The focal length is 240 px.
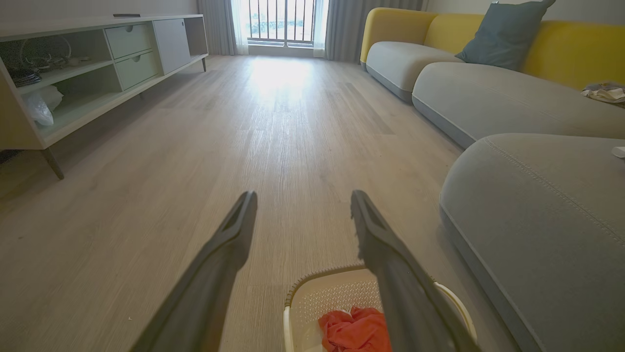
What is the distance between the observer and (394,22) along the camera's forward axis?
7.992ft

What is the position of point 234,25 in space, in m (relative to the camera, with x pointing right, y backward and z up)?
(-0.950, -2.930, 1.780)

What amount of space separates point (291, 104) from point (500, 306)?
1.481m

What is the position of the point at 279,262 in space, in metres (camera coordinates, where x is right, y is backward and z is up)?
(-0.085, -0.636, -0.250)

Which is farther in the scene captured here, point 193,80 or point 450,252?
point 193,80

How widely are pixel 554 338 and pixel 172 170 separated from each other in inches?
45.71

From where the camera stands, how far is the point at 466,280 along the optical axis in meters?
0.622

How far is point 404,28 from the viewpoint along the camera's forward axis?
2.443 meters

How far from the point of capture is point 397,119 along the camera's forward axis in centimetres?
156.0

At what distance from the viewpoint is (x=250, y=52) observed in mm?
3170

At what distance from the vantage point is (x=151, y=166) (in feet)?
3.165

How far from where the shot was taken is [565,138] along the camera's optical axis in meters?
0.549

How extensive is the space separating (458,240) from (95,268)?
3.135 feet

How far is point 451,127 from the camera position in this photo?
1252mm

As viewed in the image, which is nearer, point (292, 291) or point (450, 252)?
point (292, 291)

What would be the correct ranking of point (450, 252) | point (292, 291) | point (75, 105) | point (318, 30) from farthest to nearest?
point (318, 30) → point (75, 105) → point (450, 252) → point (292, 291)

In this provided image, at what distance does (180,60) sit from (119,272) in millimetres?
1577

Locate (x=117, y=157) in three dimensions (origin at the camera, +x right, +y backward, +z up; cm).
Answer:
(-83.1, -101.1, 4.9)

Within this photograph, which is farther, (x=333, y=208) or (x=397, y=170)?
(x=397, y=170)

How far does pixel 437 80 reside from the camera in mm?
1394

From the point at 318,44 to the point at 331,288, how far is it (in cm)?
342.2

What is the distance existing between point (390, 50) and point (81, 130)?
7.184 feet

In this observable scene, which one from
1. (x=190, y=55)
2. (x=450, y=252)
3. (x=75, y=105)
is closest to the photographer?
(x=450, y=252)
